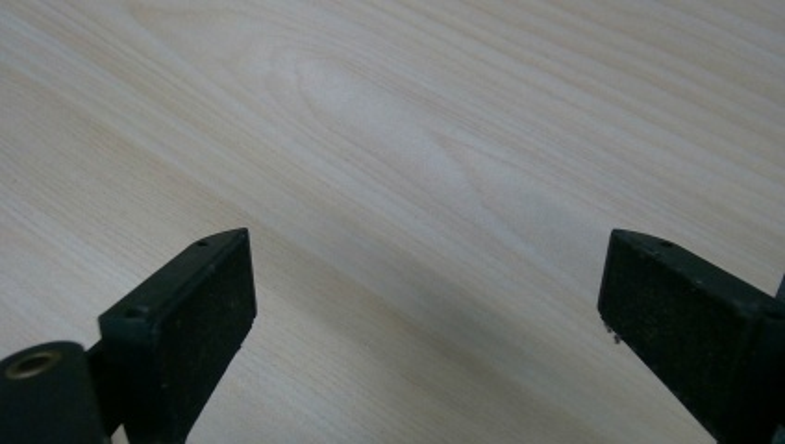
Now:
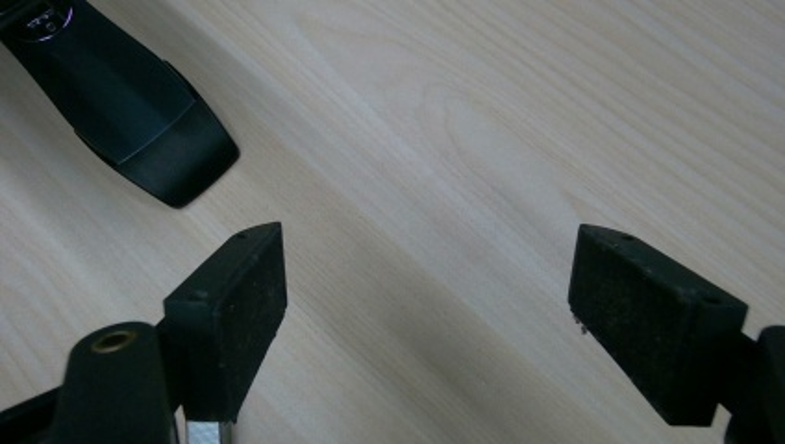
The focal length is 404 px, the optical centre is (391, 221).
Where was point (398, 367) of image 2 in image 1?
[275, 351]
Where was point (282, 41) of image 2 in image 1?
[117, 35]
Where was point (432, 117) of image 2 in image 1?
[283, 83]
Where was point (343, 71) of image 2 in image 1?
[185, 53]
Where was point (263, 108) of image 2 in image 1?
[105, 108]
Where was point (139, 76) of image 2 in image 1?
out of view
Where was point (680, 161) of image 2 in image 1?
[554, 78]
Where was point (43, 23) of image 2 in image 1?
out of view
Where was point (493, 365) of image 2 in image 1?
[375, 330]
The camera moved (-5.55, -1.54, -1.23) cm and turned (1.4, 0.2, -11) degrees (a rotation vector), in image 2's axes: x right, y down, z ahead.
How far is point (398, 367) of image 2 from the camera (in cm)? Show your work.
Same point in image 1: (275, 351)
Lens distortion: small
Corrected for the turn = (275, 351) rotated by (-1.4, -0.2, 11) degrees = (249, 337)
Parallax in x = 249 - 398 = -149 px
Pixels from centre = 249 - 391 = -142 px
Depth = (focal length * move right - pixels from centre * move ahead) / parallax = (404 * (-5.55) - (-142) * (-1.23)) / (-149) = (-2242.2 - 174.66) / (-149) = -2416.86 / (-149) = 16.2 cm
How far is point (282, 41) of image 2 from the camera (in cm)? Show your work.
Same point in image 1: (117, 35)
Lens distortion: small
Corrected for the turn = (117, 35) rotated by (-1.4, -0.2, 11) degrees = (158, -2)
Parallax in x = 158 - 282 = -124 px
Pixels from centre = 158 - 391 = -233 px
Depth = (focal length * move right - pixels from centre * move ahead) / parallax = (404 * (-5.55) - (-233) * (-1.23)) / (-124) = (-2242.2 - 286.59) / (-124) = -2528.79 / (-124) = 20.4 cm
